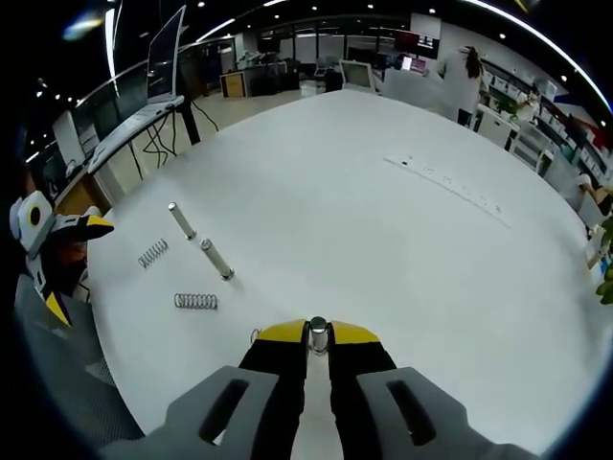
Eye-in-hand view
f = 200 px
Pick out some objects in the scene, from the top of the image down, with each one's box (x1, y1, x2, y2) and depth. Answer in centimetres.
1. computer monitor: [339, 60, 375, 92]; 165.8 cm
2. wooden cabinet: [220, 72, 248, 98]; 372.6 cm
3. metal coil spring: [138, 239, 169, 269]; 22.9 cm
4. metal coil spring: [174, 293, 218, 310]; 18.5 cm

